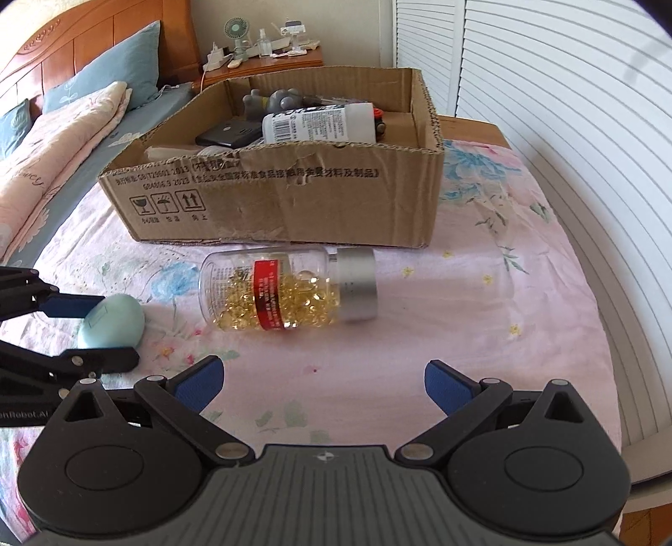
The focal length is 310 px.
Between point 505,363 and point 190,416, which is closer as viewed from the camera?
point 190,416

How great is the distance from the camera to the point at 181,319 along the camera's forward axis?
19.1 cm

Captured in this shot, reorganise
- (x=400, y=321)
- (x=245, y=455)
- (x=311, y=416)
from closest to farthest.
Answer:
(x=245, y=455) < (x=311, y=416) < (x=400, y=321)

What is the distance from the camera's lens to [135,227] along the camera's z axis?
0.229m

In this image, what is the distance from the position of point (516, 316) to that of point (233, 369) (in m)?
0.171

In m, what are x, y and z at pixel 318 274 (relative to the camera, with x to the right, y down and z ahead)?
(-0.004, -0.007, 0.153)

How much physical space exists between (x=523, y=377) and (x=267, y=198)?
185 millimetres

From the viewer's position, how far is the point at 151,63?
81.4 centimetres

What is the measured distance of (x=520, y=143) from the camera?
16.03 inches

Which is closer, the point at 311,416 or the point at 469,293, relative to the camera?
the point at 311,416

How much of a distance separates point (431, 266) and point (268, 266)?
0.356 feet

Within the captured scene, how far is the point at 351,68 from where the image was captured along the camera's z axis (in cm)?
30.7

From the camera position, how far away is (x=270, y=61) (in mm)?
931

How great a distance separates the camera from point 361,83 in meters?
0.320

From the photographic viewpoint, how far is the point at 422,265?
0.200 m

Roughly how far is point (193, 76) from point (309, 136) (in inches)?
46.49

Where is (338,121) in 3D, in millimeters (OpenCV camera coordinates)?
(9, -118, 200)

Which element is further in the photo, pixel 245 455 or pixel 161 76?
pixel 161 76

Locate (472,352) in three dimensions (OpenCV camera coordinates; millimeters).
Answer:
(81, 35, 158)

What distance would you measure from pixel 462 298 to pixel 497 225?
8.2cm

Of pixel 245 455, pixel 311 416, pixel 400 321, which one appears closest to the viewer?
pixel 245 455

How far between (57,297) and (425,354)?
240mm

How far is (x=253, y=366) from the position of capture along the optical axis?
16.8 cm
